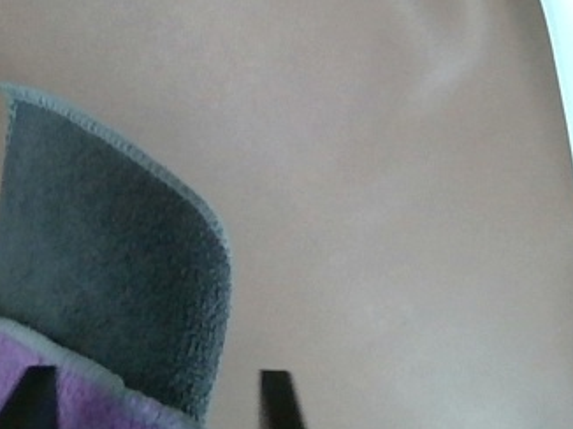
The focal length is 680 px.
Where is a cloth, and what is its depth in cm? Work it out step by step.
Position in the image: (111, 262)
Edges: (57, 341), (150, 160)
Size in pixels = √((150 - 57)² + (341 - 160)²) = 203 px
Actual size ≈ 6.5 cm
Depth = focal length · actual size / size in pixels = 680 · 6.5 / 203 = 21.8 cm
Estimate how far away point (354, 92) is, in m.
0.545
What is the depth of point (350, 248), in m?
0.649
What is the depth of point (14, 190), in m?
0.234
